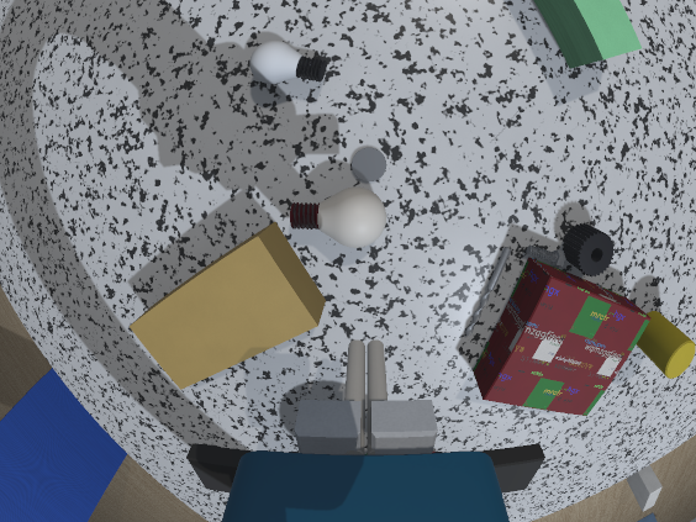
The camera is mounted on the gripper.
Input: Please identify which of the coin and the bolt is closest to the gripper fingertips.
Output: the coin
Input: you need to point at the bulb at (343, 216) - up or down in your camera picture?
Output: up
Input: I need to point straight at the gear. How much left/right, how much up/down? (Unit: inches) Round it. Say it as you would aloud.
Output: five inches right, then one inch up
